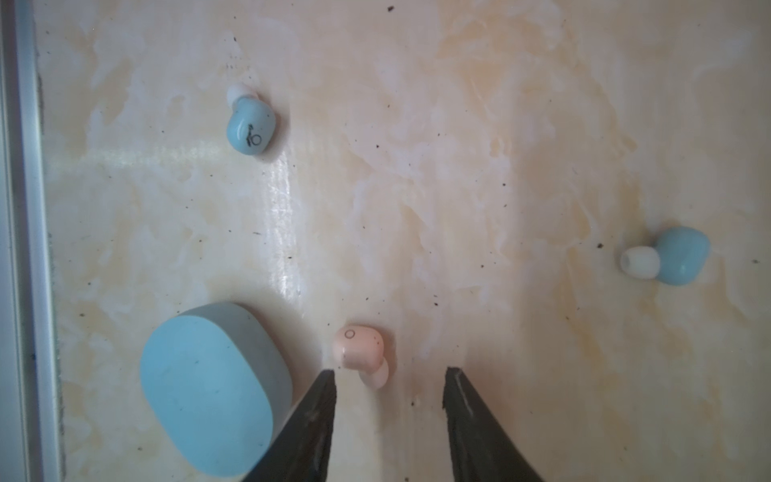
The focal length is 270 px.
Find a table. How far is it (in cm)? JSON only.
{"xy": [458, 167], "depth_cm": 11.6}
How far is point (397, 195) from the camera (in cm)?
11.8
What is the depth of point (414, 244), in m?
0.118
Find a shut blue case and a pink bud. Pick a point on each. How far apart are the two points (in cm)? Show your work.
Shut blue case: pixel (212, 387), depth ≈ 9.6 cm
Pink bud: pixel (359, 348), depth ≈ 11.2 cm
Difference in the image plane ≈ 5.1 cm
Depth difference = 11.2 - 9.6 = 1.6 cm
Distance = sqrt(difference in the image plane^2 + depth difference^2) = sqrt(5.1^2 + 1.6^2) = 5.3 cm
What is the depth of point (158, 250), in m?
0.123
